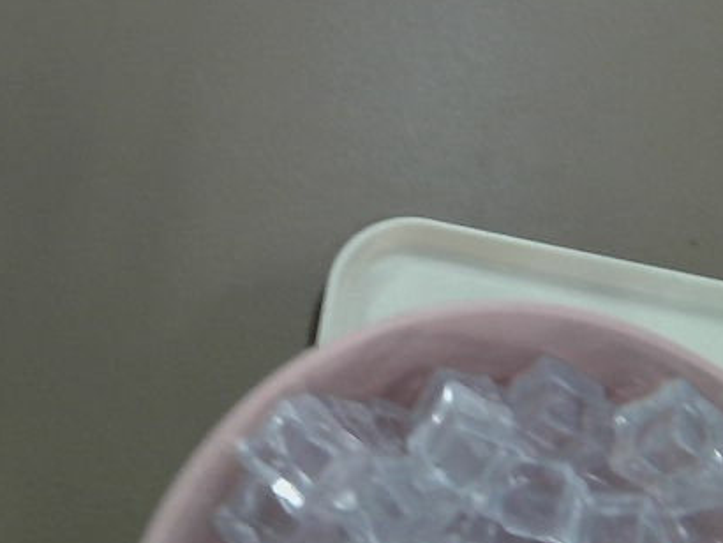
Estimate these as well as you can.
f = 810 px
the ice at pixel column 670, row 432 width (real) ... 3 centimeters
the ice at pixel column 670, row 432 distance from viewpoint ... 23 centimeters
